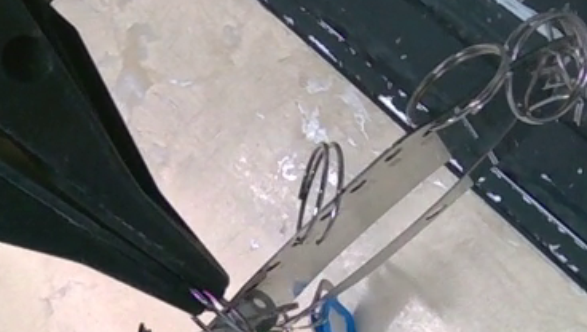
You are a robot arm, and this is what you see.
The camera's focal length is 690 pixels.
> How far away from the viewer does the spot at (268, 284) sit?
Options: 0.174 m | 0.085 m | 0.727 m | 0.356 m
0.174 m
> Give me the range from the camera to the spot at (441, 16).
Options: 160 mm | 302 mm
302 mm
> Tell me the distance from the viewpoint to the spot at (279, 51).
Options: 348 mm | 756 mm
348 mm
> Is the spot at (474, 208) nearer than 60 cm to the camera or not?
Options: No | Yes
Yes
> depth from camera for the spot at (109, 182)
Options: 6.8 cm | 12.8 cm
12.8 cm
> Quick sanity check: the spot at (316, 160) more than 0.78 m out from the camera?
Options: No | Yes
No
